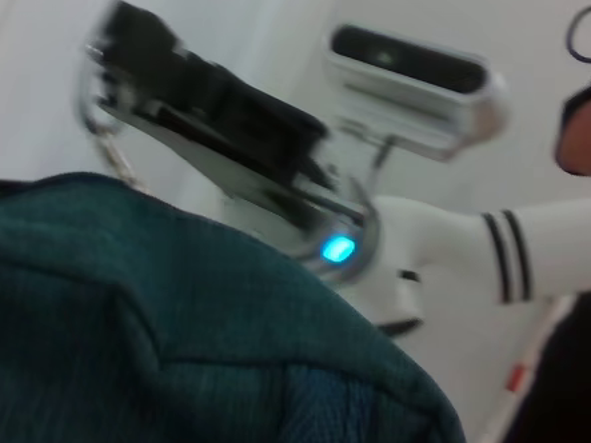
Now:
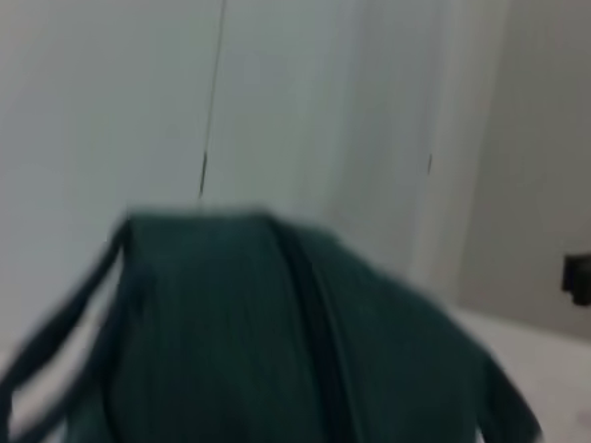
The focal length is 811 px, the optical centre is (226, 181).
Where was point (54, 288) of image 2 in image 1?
out of view
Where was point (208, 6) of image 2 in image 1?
out of view
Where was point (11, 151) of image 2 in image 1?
out of view
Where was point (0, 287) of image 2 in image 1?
out of view
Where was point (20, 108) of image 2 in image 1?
out of view
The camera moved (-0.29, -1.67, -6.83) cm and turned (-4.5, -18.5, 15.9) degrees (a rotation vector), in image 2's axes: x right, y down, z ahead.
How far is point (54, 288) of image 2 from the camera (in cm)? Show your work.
In image 1: out of view, so can't triangulate
Depth ≈ 66.5 cm
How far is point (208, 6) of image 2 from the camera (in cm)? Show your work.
In image 1: out of view, so can't triangulate
Depth ≈ 75.5 cm
